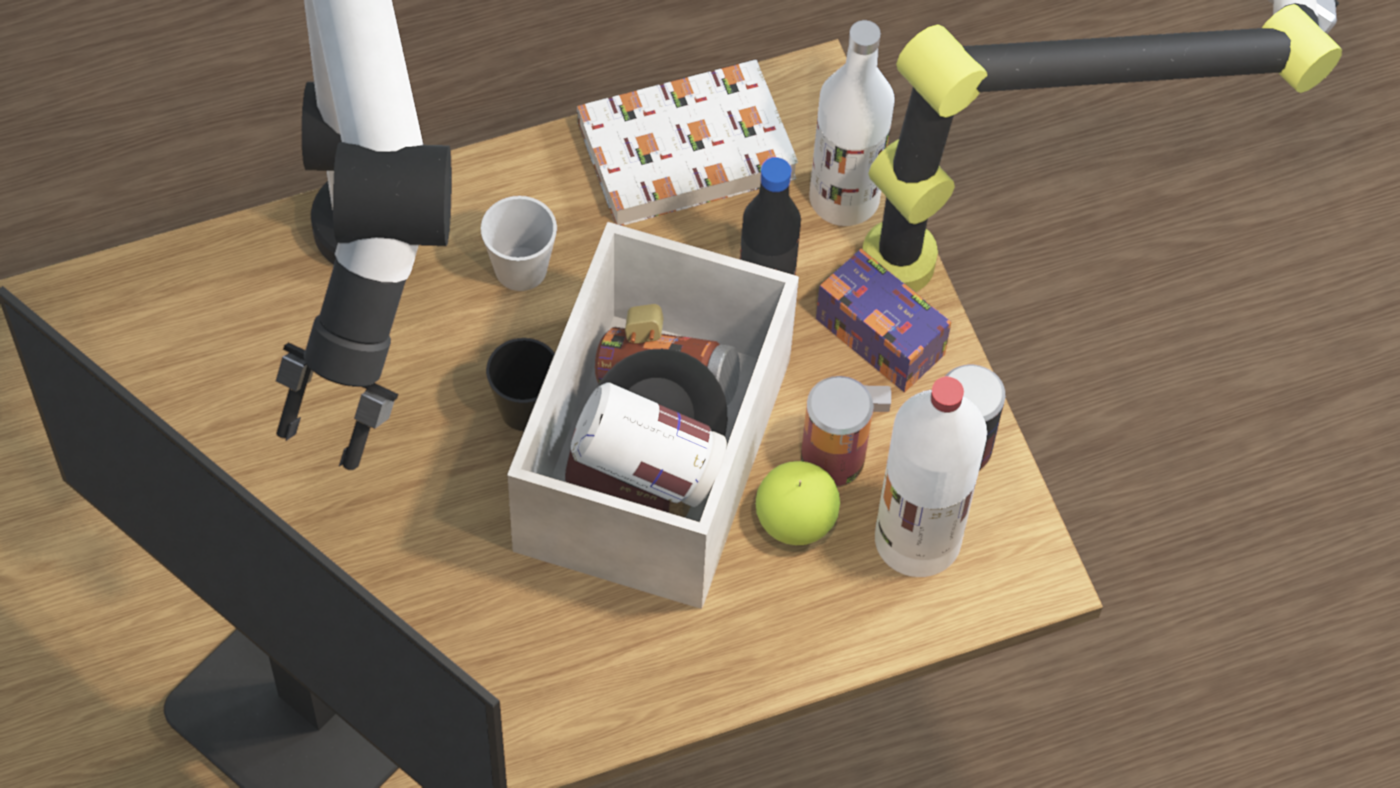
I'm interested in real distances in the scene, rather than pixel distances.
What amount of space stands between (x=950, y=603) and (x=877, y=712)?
2.681 feet

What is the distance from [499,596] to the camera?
300.8 cm

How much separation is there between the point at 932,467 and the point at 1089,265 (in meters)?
1.371

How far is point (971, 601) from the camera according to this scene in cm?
301.8

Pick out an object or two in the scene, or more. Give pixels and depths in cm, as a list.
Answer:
- charger (644, 323): 301.0 cm

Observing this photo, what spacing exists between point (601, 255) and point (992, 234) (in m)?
1.259

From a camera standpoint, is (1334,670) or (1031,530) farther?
(1334,670)

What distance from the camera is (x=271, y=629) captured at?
107.54 inches

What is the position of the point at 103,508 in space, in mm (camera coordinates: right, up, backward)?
(-566, -109, -2857)

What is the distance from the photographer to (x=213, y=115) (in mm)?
4216

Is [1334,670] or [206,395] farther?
[1334,670]

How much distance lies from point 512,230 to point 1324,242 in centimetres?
145.0

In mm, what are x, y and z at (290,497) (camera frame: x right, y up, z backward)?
(-415, -105, -3054)

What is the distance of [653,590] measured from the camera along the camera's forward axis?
300.5 centimetres

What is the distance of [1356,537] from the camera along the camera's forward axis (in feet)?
12.944

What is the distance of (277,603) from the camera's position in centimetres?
265.2

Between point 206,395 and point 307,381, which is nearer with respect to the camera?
point 307,381

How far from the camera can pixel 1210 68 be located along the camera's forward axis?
9.765 ft
